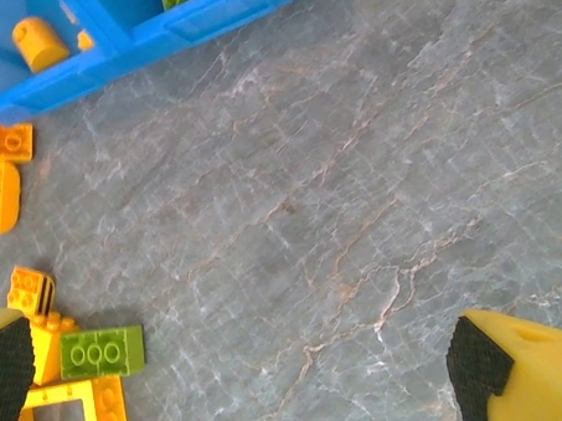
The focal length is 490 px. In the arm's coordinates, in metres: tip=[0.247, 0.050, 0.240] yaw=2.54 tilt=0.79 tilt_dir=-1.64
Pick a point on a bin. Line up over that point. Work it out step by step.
Bin: pixel (196, 18)
Spot straight below the gripper: (411, 274)
Error right in the image: about -0.121 m
Error up in the image: about 0.171 m
Image right, in the arm's axes = (cos(yaw), sin(yaw)) = (cos(2.54), sin(2.54)) = (-0.824, 0.566)
Image up, in the arm's axes = (-sin(yaw), cos(yaw)) = (-0.566, -0.824)
Move = error right * image right + error up * image up = -0.121 * (-0.824, 0.566) + 0.171 * (-0.566, -0.824) = (0.003, -0.209) m
Target = tip + move = (0.247, 0.050) + (0.003, -0.209) = (0.250, -0.159) m
Length of the move = sqrt(0.003^2 + (-0.209)^2) = 0.209 m
Already lined up (within 0.02 m)? 0.209 >= 0.02, so no
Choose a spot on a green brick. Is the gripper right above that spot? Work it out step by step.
Green brick: pixel (99, 353)
Spot straight below the gripper: (411, 274)
Error right in the image: about -0.224 m
Error up in the image: about -0.062 m
Image right, in the arm's axes = (cos(yaw), sin(yaw)) = (cos(2.54), sin(2.54)) = (-0.824, 0.566)
Image up, in the arm's axes = (-sin(yaw), cos(yaw)) = (-0.566, -0.824)
Move = error right * image right + error up * image up = -0.224 * (-0.824, 0.566) + (-0.062) * (-0.566, -0.824) = (0.220, -0.076) m
Target = tip + move = (0.247, 0.050) + (0.220, -0.076) = (0.467, -0.026) m
Length of the move = sqrt(0.220^2 + (-0.076)^2) = 0.233 m
Lined up (within 0.02 m)? 0.233 >= 0.02, so no
